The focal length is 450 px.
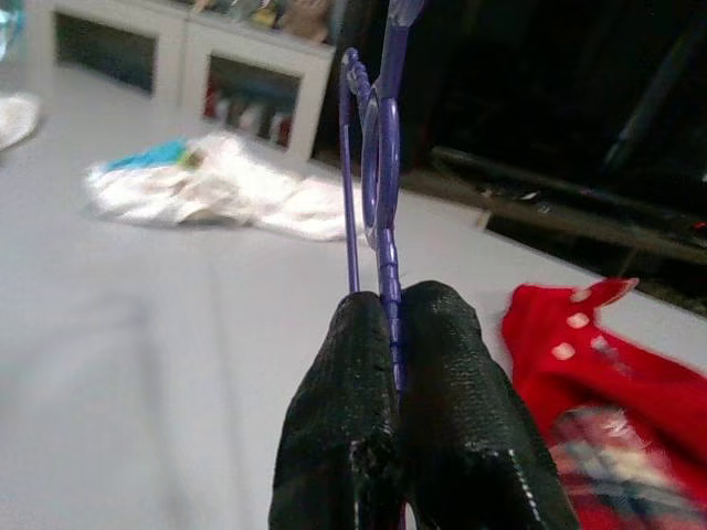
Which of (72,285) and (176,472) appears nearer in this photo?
(176,472)

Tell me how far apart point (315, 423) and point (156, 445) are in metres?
0.19

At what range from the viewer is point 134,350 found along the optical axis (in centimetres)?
27.1

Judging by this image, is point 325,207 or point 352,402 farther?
point 325,207

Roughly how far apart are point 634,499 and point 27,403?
28.7cm

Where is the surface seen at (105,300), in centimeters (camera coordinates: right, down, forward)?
(-16.9, 2.7, 30.6)

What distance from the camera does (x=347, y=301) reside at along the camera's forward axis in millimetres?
84

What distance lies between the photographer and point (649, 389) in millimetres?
266

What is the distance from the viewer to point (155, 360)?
0.27 meters

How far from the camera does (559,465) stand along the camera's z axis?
21.9cm

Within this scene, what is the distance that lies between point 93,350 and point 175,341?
0.05 metres

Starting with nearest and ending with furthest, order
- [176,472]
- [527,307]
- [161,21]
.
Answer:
[176,472]
[527,307]
[161,21]

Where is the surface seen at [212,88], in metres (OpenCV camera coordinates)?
(-0.402, -0.496, 1.283)

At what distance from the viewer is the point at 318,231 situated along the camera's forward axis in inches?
20.24

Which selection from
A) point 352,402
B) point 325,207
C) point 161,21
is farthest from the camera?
point 161,21

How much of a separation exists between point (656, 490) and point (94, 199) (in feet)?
1.62

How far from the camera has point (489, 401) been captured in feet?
0.20

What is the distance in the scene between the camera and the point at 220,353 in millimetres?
289

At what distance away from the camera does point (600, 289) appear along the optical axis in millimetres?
398

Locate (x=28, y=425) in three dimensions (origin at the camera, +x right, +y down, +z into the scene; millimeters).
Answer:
(-151, 77, 209)

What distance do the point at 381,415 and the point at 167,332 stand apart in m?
0.27

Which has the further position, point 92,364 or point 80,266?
point 80,266

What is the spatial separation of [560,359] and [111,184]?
0.43m
